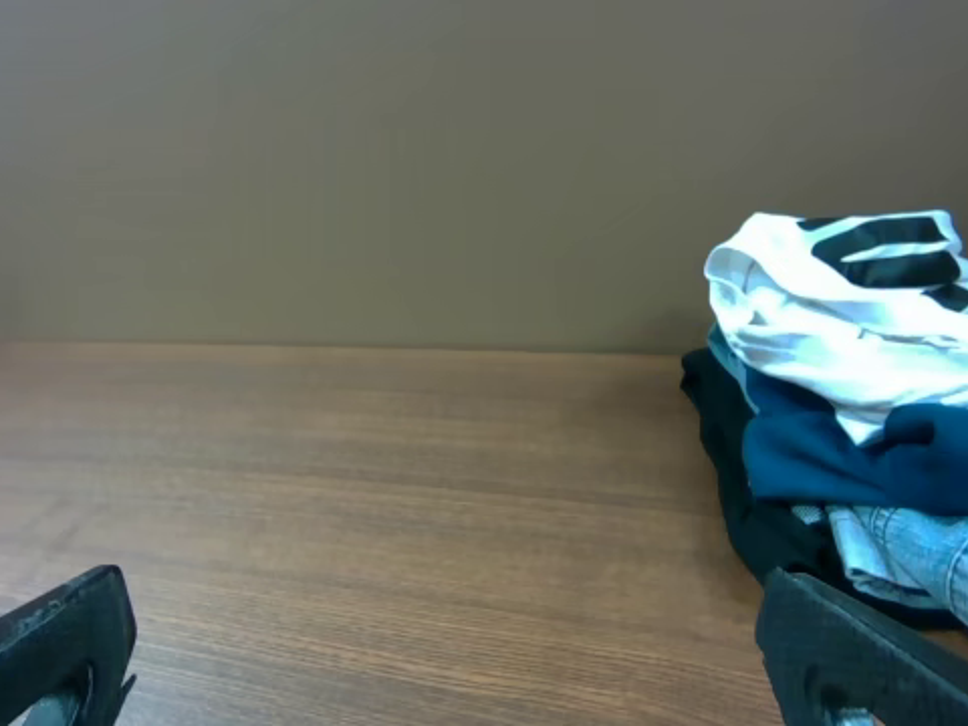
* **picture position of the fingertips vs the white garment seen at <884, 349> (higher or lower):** lower
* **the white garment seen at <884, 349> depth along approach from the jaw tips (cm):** 23.1
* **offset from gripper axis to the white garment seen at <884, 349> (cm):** right 21.3; down 6.0
